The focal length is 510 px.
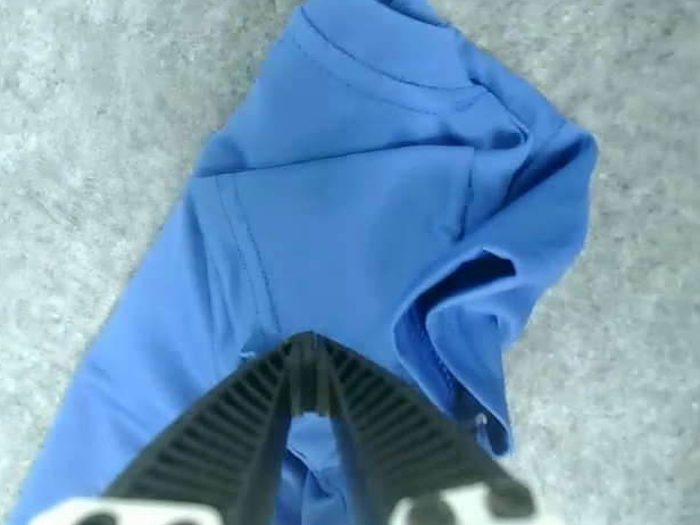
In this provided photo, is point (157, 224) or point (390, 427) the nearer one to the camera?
point (390, 427)

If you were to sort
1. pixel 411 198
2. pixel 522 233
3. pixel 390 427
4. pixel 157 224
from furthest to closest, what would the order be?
pixel 157 224, pixel 411 198, pixel 522 233, pixel 390 427

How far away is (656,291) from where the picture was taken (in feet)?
0.638

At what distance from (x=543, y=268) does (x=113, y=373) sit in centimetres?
17.4

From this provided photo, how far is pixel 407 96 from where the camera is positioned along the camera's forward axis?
186mm

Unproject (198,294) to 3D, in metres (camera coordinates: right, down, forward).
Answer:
(-0.061, 0.013, 0.206)

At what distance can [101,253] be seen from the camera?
0.214 meters

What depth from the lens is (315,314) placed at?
0.655ft

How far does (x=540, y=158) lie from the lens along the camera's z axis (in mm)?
188

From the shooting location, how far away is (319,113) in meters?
0.191

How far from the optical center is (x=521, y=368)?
20.4cm

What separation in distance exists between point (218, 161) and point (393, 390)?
12.3cm

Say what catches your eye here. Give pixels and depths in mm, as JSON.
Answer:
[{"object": "sleeve", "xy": [540, 203], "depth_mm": 174}]

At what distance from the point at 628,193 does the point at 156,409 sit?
205 mm

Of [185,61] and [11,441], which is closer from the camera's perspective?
[185,61]

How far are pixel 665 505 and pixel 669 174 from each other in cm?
13.0

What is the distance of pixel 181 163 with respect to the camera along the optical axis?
20.7 cm

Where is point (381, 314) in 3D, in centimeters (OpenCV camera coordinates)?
(1.2, 2.0, 19.6)
